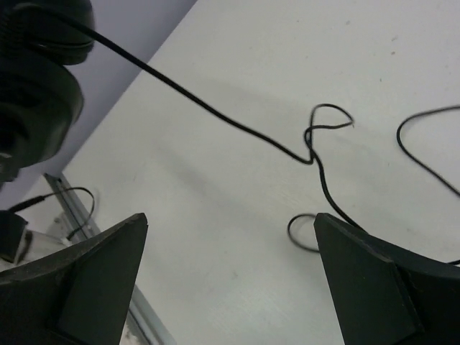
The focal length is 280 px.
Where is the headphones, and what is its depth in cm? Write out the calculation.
Pixel: (40, 93)
Edge pixels: (46, 14), (46, 159)
Size in the image = 159 - 14 = 145 px
Real size ≈ 7.0 cm
Distance from the camera = focal length × real size / size in the image = 280 × 7.0 / 145 = 13.5 cm
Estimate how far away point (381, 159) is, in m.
0.33
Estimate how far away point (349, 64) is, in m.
0.42
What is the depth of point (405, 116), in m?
0.34
